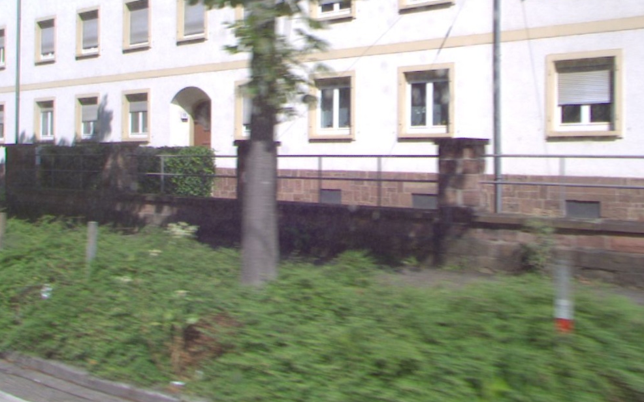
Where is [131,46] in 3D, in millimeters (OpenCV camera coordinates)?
(-6427, -5007, 21376)

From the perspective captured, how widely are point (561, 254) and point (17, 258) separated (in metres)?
5.79

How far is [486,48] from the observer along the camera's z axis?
14101 mm

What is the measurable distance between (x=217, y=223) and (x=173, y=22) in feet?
37.6

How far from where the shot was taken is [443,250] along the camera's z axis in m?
8.31

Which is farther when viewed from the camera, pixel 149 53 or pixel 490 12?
pixel 149 53

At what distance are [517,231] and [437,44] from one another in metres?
7.99

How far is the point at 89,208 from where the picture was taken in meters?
12.9

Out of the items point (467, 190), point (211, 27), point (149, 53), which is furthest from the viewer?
point (149, 53)

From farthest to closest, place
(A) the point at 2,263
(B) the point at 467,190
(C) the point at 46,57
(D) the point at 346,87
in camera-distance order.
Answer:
(C) the point at 46,57
(D) the point at 346,87
(B) the point at 467,190
(A) the point at 2,263

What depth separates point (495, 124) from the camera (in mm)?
14098

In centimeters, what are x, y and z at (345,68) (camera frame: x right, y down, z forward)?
(63, -328, 1635)

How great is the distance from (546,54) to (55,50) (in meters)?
18.4

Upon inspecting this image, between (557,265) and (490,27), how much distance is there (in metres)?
7.99

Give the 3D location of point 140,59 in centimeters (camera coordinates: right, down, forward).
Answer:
(-606, -453, 2119)

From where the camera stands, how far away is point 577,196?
13.1m

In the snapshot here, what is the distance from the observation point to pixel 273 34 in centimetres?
458

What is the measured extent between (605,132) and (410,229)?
20.4 ft

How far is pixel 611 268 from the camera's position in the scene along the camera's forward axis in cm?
709

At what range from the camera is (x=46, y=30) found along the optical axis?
24705mm

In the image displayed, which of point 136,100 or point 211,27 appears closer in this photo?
point 211,27

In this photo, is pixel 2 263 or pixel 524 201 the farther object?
pixel 524 201

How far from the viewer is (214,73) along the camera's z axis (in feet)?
62.8
